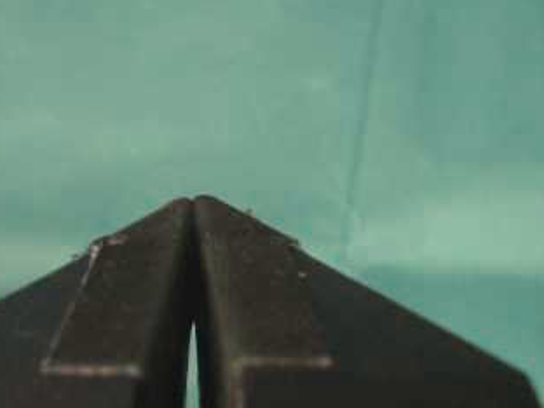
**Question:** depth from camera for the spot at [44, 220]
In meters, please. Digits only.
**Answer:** 0.38

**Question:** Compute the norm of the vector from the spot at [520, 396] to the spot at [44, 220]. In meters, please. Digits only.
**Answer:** 0.31

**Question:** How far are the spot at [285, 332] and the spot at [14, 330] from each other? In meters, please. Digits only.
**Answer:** 0.02

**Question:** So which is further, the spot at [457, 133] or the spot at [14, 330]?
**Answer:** spot at [457, 133]

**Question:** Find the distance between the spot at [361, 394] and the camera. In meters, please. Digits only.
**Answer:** 0.08

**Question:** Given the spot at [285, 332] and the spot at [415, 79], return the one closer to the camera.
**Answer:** spot at [285, 332]

